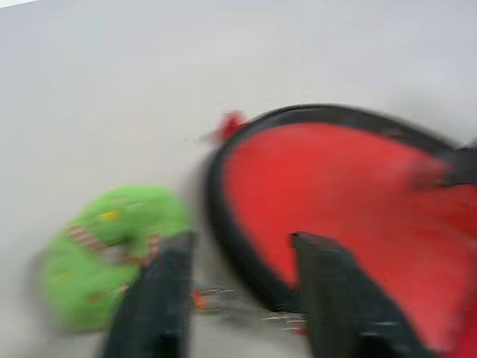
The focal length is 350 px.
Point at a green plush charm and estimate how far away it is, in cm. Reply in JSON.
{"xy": [97, 256], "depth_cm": 16.1}
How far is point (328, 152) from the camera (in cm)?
23.1
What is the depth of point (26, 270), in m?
0.162
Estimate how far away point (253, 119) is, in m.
0.232
